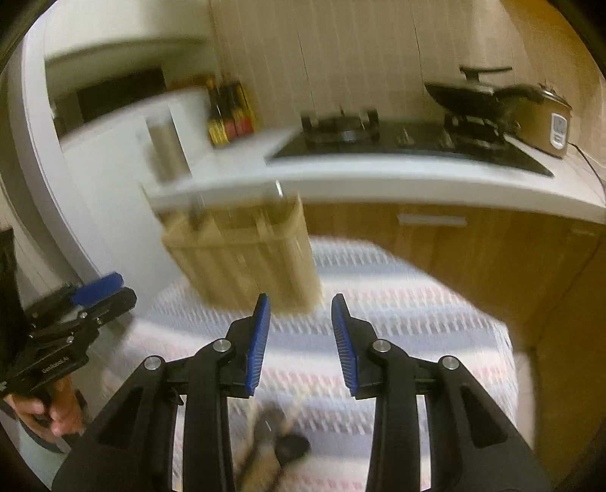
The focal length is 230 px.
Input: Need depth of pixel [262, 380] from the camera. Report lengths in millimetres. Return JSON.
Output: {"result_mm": 250}
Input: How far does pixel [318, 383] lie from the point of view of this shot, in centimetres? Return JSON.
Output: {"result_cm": 23.7}
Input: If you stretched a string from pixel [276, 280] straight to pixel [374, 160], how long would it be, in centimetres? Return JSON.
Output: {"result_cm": 30.2}
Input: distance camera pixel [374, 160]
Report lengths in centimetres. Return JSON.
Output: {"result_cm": 41.2}
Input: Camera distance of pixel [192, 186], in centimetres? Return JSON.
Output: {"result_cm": 49.0}
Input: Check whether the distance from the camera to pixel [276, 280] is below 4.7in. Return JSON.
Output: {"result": false}
